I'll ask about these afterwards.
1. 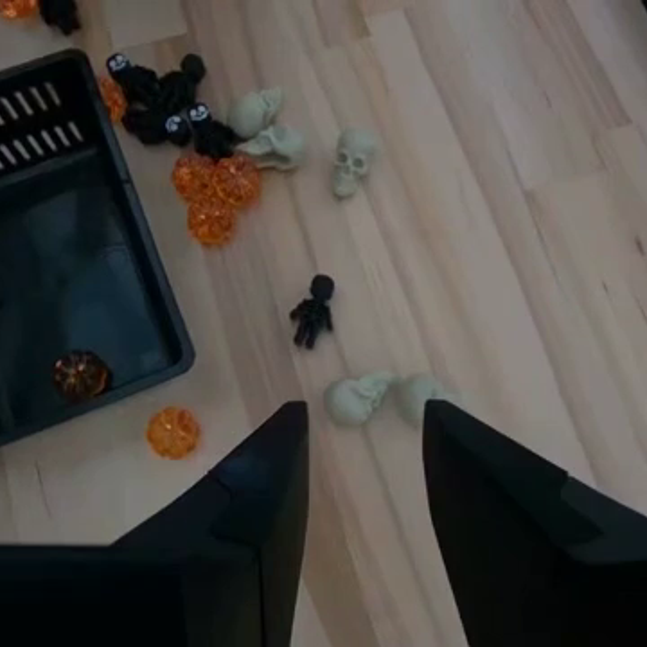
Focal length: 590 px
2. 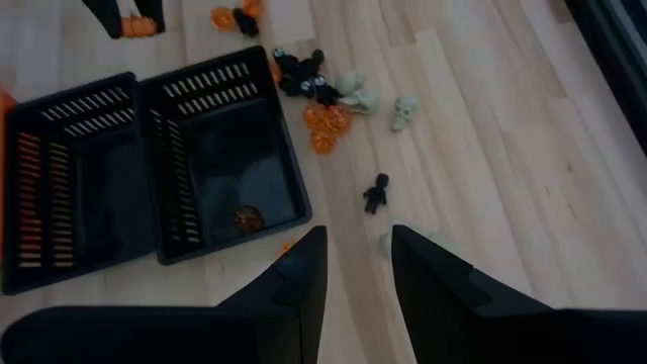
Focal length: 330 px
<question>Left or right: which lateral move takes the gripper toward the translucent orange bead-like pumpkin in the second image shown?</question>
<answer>left</answer>
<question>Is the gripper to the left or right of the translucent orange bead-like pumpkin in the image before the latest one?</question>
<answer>right</answer>
